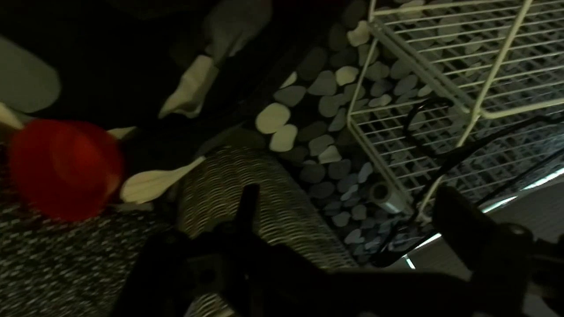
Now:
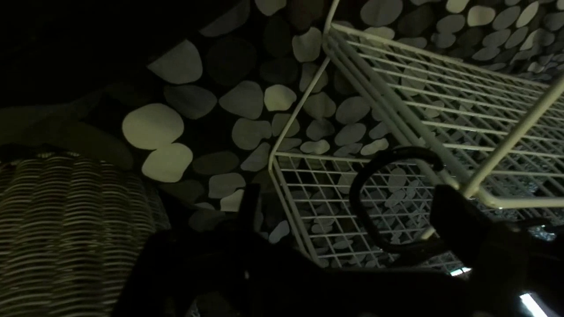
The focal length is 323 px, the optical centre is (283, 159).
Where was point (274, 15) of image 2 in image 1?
[333, 25]
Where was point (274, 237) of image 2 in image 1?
[362, 175]
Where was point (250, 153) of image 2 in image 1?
[333, 118]
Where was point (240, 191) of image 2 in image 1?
[331, 146]
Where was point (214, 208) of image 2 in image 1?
[315, 163]
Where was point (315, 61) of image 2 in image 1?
[367, 42]
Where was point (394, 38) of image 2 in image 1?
[424, 3]
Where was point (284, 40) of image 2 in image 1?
[343, 37]
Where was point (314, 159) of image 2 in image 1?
[381, 110]
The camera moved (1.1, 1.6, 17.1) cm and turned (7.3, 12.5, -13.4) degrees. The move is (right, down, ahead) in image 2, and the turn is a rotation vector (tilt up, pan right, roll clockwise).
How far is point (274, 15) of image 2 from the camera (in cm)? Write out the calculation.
Match in image 1: (333, 25)
Lens distortion: small
Without the rotation = (333, 25) rotated by (-7.3, -12.5, 13.4) degrees = (285, 79)
Shift in y = 79 - 15 = 64 px
Pixels from centre = 79 - 159 = -80 px
Depth = (focal length * move down - pixels from centre * move ahead) / shift = (323 * 1.6 - (-80) * 17.1) / 64 = (516.8 - (-1368)) / 64 = 1884.8 / 64 = 29.4 cm
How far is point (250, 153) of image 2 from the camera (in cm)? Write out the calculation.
Match in image 1: (333, 118)
Lens distortion: small
Without the rotation = (333, 118) rotated by (-7.3, -12.5, 13.4) degrees = (266, 164)
Shift in x = 266 - 250 = 16 px
Pixels from centre = 266 - 283 = -17 px
Depth = (focal length * move right - pixels from centre * move ahead) / shift = (323 * 1.1 - (-17) * 17.1) / 16 = (355.3 - (-290.7)) / 16 = 646 / 16 = 40.4 cm
